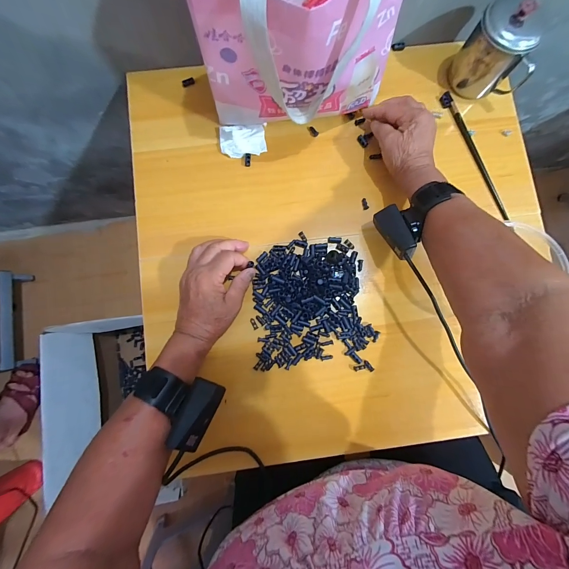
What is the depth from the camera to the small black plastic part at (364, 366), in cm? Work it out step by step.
Opposite edges: (352, 367), (373, 368)
Physical size parallel to the image plane ≈ 2.9 cm
Size in pixels = √((373 − 352)² + (368 − 367)²) = 21 px
Focal length ≈ 270 px
Distance = focal length × physical size / size in pixels = 270 × 2.9 / 21 = 37.3 cm
